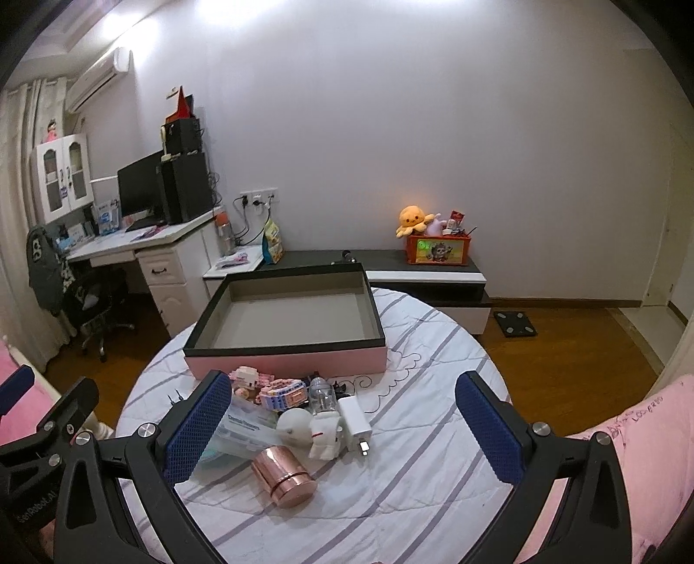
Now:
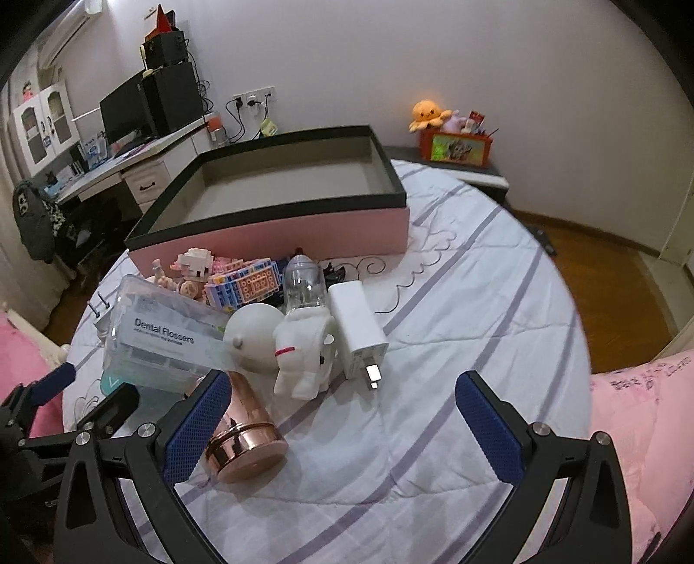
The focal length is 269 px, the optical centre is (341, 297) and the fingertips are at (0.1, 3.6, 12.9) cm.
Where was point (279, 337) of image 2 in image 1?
[313, 428]
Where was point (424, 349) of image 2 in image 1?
[394, 433]
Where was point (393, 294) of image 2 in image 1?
[376, 401]
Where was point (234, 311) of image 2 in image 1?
[281, 412]
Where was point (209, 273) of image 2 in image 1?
[258, 385]
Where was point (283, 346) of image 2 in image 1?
[315, 432]
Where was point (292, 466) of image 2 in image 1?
[318, 498]
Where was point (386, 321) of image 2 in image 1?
[371, 418]
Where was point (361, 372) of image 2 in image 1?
[357, 446]
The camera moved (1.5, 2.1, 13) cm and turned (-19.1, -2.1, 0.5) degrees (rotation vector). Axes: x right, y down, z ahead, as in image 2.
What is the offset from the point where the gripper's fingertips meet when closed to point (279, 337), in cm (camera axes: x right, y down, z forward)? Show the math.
Match in image 1: (313, 428)
Lens distortion: too large to triangulate
Estimated depth ≈ 13.8 cm
Right of the camera = (x − centre x) × depth ÷ focal length = (279 − 341) × 13.8 ÷ 269 = -3.2 cm
Down from the camera = (y − centre y) × depth ÷ focal length = (337 − 297) × 13.8 ÷ 269 = 2.1 cm
From the fingertips = (right, down, depth) − fingertips = (-3.2, 2.1, 13.8) − (0.1, 3.6, 12.9) = (-3.3, -1.5, 0.9) cm
Would closing now pinch that exact spot? maybe
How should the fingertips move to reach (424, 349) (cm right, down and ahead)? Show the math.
Match in image 1: (394, 433)
Lens distortion: too large to triangulate
Estimated depth ≈ 17.2 cm
Right of the camera ≈ 5.5 cm
Down from the camera ≈ 3.5 cm
From the fingertips = (right, down, depth) − fingertips = (5.5, 3.5, 17.2) − (0.1, 3.6, 12.9) = (5.4, -0.1, 4.3) cm
Would closing now pinch that exact spot? no
